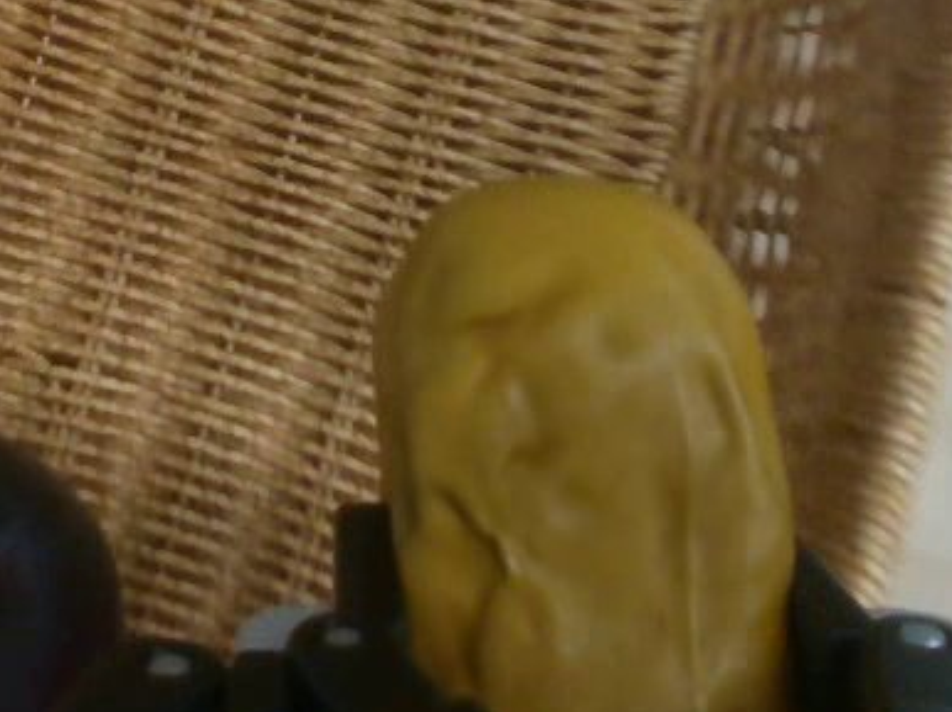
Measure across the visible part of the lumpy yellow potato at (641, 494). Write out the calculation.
Real size ≈ 4.1 cm
Edge pixels: (391, 508), (790, 486)
Apparent size = √((790 - 391)² + (508 - 486)²) = 400 px
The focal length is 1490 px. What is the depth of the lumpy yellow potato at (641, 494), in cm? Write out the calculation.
Distance from the camera = focal length · real size / apparent size = 1490 · 4.1 / 400 = 15.3 cm
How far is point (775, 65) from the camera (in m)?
0.310
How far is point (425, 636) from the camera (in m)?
0.150
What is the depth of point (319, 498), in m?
0.314
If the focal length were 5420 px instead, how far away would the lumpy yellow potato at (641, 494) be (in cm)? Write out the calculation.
Distance from the camera = focal length · real size / apparent size = 5420 · 4.1 / 400 = 55.6 cm
